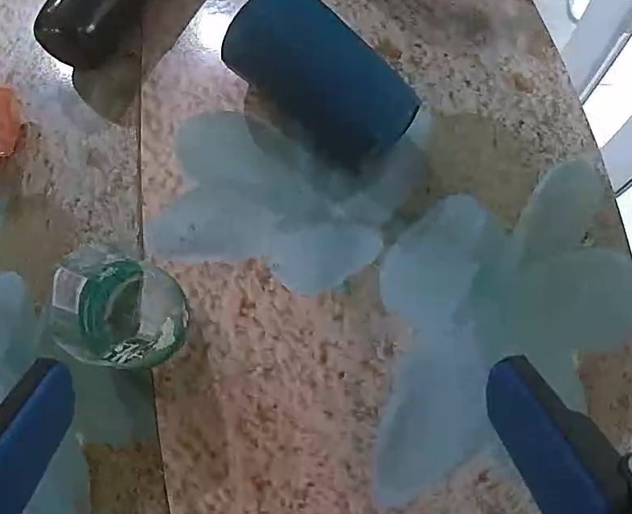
Input: Please report the distance between the lens and the spot at pixel [244, 392]. Answer in a sentence.
Output: Measured from the camera, the spot at pixel [244, 392] is 0.285 metres away.
Input: Along the viewing direction, how far away is the spot at pixel [565, 221]? Answer in a sentence.
Output: Relative to the camera, the spot at pixel [565, 221] sits at a depth of 0.300 metres.
Input: How far is the spot at pixel [209, 444] away from the spot at pixel [152, 246]? Answer in a sentence.
Output: The spot at pixel [209, 444] and the spot at pixel [152, 246] are 0.131 metres apart.
Input: Guess how far the spot at pixel [457, 104] is from the lens. Answer in a sentence.
Output: Looking through the camera, the spot at pixel [457, 104] is about 0.324 metres away.
Input: Camera distance of the spot at pixel [209, 444]? Answer in a sentence.
Output: Relative to the camera, the spot at pixel [209, 444] sits at a depth of 0.278 metres.
Input: Can you measure the spot at pixel [457, 104] to the spot at pixel [348, 191]? Answer in a sentence.
Output: The estimated distance from the spot at pixel [348, 191] to the spot at pixel [457, 104] is 0.102 metres.
Input: How far from the camera would you say the spot at pixel [174, 382] is? Answer in a sentence.
Output: Looking through the camera, the spot at pixel [174, 382] is about 0.288 metres away.
Input: Find the depth of the spot at pixel [348, 191]. Answer in a sentence.
Output: The z-distance from the camera to the spot at pixel [348, 191] is 0.312 metres.
